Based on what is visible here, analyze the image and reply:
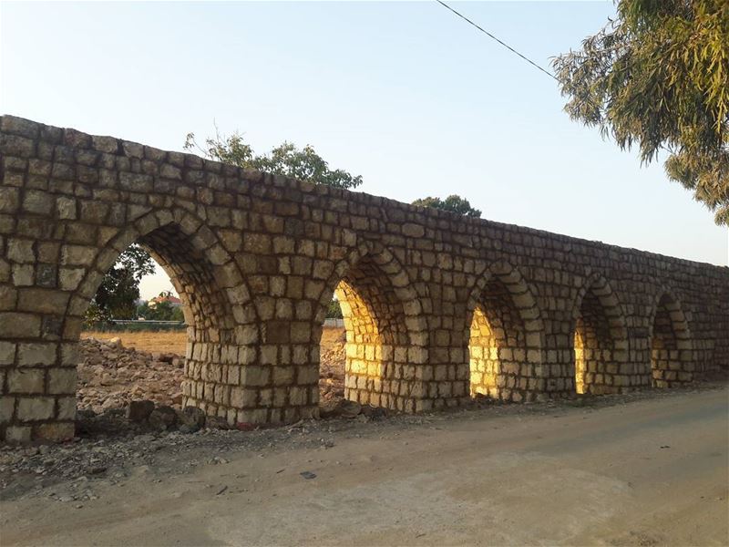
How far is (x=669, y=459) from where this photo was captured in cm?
603

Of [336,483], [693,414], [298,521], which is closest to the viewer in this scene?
[298,521]

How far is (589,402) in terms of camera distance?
10992 mm

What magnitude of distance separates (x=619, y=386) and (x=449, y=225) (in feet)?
23.0

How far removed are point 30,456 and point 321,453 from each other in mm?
2796

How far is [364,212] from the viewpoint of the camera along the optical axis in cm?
907

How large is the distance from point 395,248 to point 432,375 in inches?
89.0

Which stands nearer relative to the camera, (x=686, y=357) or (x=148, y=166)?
(x=148, y=166)

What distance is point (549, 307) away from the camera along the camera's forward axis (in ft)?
39.2

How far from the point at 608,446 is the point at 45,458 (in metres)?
6.01

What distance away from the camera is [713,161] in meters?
14.9

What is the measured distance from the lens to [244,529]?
382 centimetres

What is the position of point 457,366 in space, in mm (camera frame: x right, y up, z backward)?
(1657, -1641, -10055)

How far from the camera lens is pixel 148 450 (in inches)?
229

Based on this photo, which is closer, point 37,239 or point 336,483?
point 336,483

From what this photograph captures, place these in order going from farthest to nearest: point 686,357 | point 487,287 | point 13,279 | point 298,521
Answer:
1. point 686,357
2. point 487,287
3. point 13,279
4. point 298,521

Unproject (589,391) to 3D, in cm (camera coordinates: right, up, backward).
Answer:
(584, -307, -1473)

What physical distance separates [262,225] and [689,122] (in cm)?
657

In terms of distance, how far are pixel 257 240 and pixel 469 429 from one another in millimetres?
3896

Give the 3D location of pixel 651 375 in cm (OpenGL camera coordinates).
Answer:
(778, -275, -1534)

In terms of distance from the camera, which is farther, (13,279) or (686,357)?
(686,357)

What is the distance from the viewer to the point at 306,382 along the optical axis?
26.1 feet

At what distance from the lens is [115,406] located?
9.05 meters
